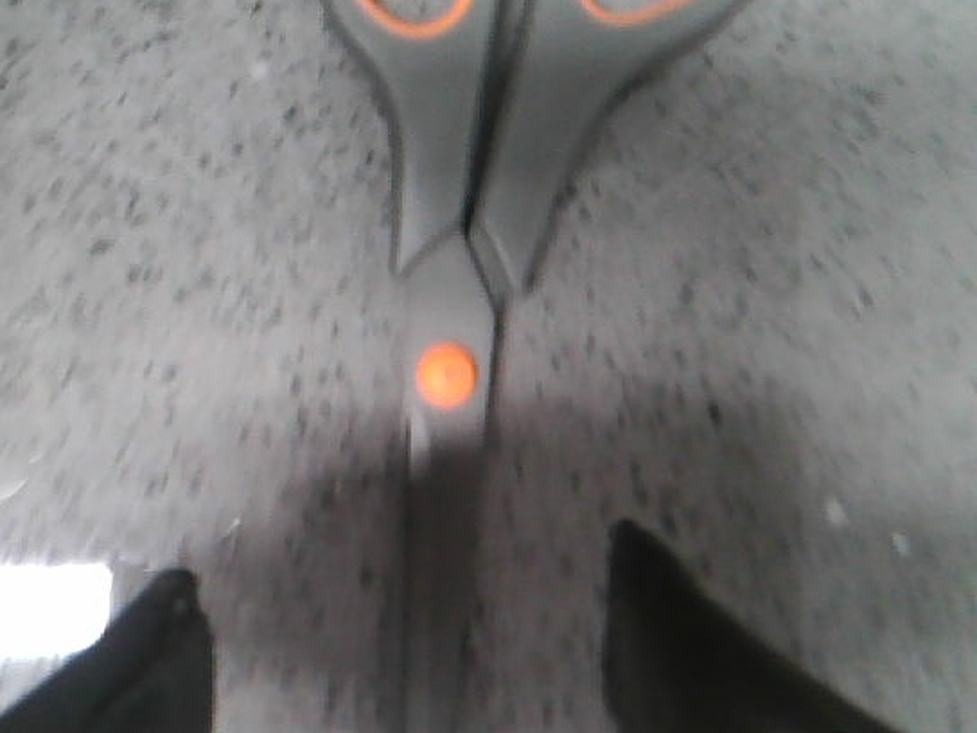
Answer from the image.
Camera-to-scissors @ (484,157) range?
approx. 14.9 cm
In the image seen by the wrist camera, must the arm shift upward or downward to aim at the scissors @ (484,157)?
up
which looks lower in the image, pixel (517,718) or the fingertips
pixel (517,718)
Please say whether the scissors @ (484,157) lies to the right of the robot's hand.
yes
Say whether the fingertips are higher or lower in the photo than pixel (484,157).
lower
